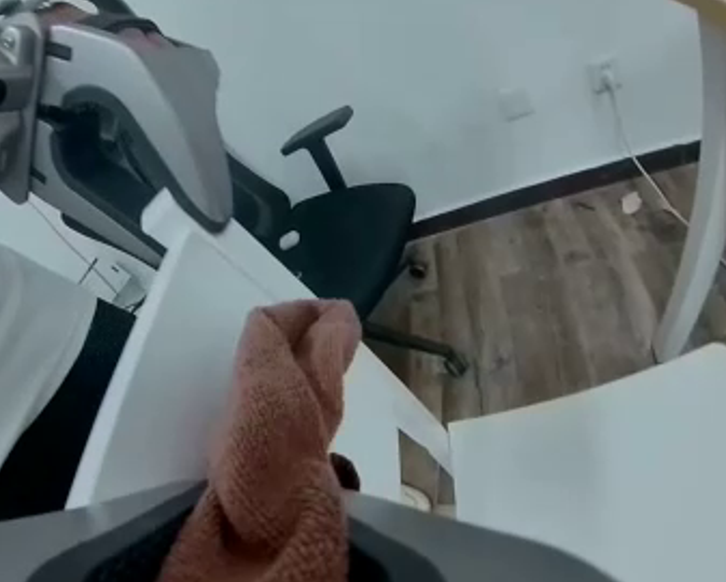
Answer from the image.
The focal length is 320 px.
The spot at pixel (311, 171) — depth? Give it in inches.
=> The spot at pixel (311, 171) sits about 42.2 in away.
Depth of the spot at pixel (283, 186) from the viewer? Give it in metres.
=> Looks like 1.112 m.
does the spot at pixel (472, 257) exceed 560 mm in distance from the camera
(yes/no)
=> Yes
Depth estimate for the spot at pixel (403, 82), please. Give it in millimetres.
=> It's 851 mm away.
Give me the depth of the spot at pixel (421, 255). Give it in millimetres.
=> Estimated at 1235 mm.
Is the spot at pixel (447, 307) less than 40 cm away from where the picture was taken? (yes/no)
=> No
